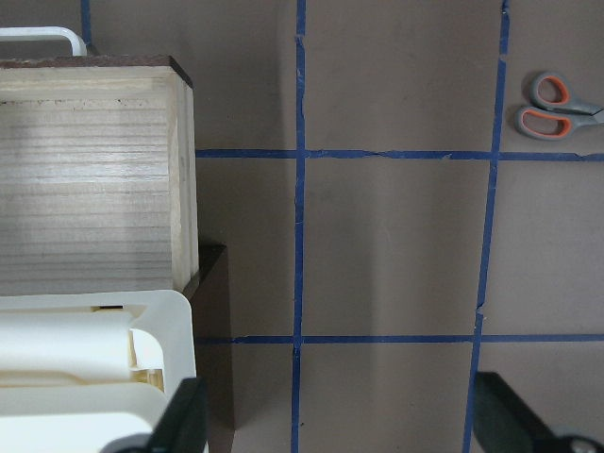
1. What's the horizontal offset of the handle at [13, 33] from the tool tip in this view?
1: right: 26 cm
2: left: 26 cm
2
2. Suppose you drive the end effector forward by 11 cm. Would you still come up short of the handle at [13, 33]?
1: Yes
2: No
1
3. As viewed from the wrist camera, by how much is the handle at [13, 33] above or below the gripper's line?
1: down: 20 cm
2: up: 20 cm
2
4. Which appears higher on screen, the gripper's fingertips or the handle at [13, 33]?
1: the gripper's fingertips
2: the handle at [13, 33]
2
